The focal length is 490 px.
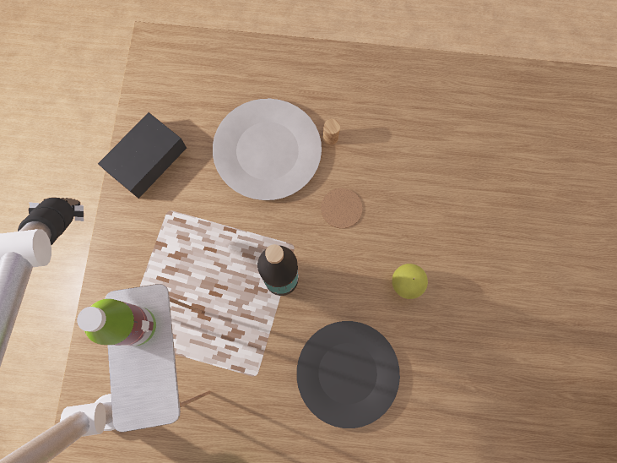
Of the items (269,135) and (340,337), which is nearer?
(340,337)

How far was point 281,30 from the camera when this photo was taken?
2196 mm

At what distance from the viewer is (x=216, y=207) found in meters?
1.152

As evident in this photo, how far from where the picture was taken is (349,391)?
1055 millimetres

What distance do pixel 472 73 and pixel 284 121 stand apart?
493mm

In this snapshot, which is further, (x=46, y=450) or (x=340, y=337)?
(x=340, y=337)

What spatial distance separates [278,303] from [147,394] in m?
0.396

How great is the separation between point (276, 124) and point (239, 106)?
0.325 ft

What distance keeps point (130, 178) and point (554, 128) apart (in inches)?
40.07

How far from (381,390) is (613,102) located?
0.917 meters

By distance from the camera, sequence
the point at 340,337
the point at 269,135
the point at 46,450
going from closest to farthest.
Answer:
the point at 46,450
the point at 340,337
the point at 269,135

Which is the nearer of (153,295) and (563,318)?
(153,295)

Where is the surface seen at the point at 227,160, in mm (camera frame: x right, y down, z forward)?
(-191, -168, 1168)

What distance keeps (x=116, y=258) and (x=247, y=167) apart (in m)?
0.363

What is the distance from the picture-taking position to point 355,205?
1.153m

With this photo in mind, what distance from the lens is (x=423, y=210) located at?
115.6cm

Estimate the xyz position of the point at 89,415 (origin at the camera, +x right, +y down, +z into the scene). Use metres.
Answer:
(-0.389, 0.325, 0.876)

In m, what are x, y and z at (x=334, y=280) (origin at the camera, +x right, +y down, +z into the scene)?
(0.059, 0.110, 1.115)

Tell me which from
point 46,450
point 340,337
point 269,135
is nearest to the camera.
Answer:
point 46,450

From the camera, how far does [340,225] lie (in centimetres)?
114.1

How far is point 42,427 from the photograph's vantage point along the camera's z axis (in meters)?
1.796

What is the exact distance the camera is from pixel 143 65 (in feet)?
4.054

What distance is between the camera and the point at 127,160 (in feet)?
3.658
